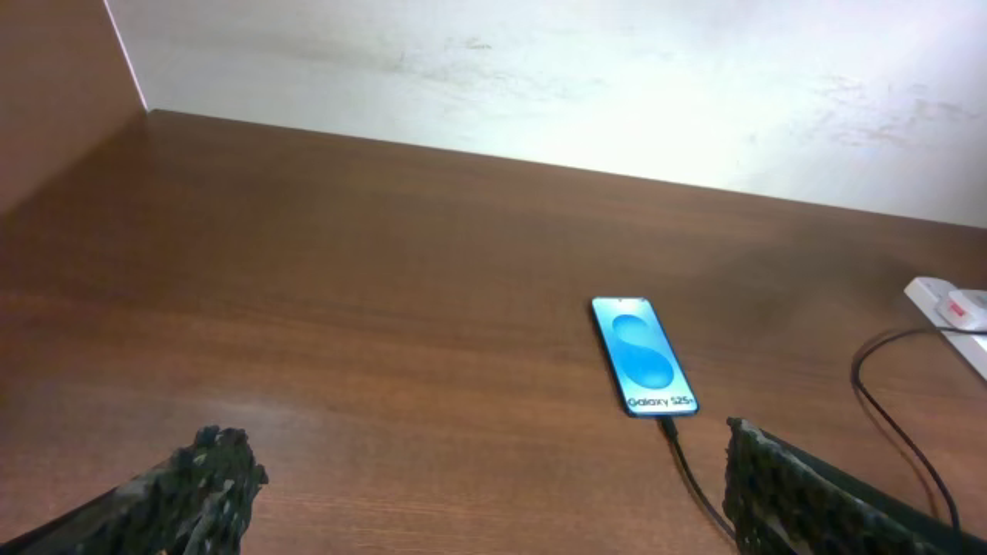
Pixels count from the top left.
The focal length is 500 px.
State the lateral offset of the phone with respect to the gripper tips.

right 160mm

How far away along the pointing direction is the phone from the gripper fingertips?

around 326mm

